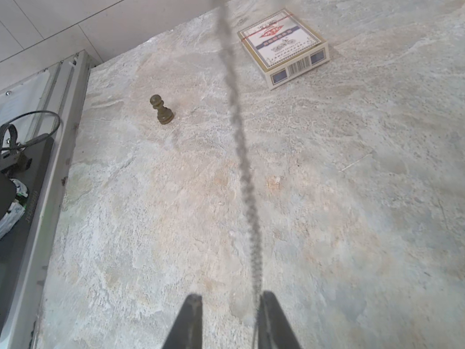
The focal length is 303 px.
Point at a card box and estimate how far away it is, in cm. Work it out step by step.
Pixel: (284, 47)
Edges: (255, 60), (314, 31)
Apparent size = √((314 − 255)² + (60 − 31)²) = 66 px
Physical size ≈ 6.3 cm
Depth = focal length × physical size / apparent size = 303 × 6.3 / 66 = 28.9 cm
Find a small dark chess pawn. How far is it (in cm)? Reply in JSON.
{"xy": [160, 109], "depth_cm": 30.4}
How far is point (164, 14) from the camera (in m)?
0.520
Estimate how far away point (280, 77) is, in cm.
28.2
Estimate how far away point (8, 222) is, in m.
0.262
